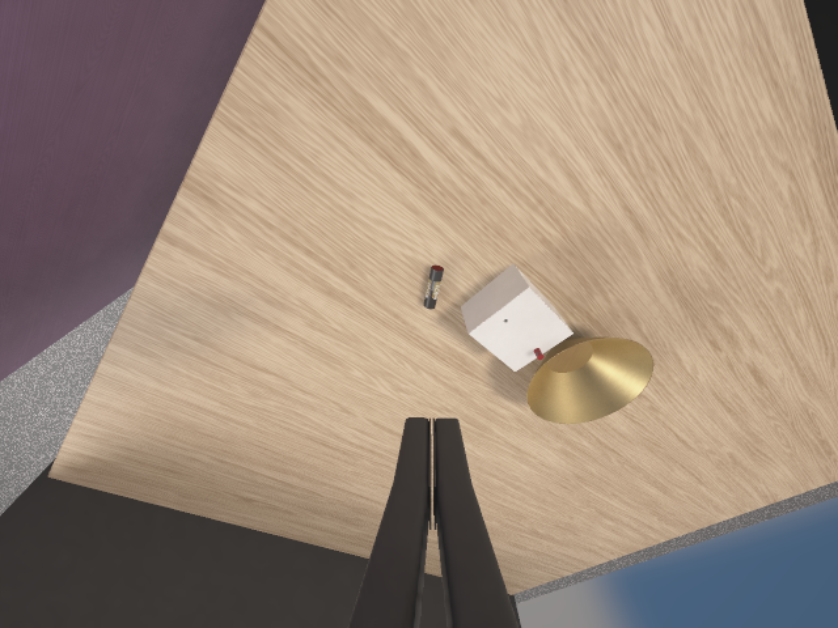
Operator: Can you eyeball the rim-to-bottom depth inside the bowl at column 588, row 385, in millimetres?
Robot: 53 millimetres
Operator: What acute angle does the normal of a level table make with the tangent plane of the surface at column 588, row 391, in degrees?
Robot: 40 degrees
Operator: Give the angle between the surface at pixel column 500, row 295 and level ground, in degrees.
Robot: 90 degrees
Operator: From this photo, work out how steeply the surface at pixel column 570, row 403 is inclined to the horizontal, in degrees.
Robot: 50 degrees
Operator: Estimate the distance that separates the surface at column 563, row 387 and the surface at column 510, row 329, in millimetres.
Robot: 176 millimetres
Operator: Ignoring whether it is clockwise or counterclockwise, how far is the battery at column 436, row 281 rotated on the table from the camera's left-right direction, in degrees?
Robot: 81 degrees
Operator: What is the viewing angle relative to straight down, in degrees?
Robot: 35 degrees
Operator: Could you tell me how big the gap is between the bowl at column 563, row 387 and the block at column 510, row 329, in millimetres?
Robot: 9 millimetres
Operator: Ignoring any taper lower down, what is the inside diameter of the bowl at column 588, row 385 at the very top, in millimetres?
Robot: 151 millimetres
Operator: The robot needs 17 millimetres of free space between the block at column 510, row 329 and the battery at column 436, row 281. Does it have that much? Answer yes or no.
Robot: yes
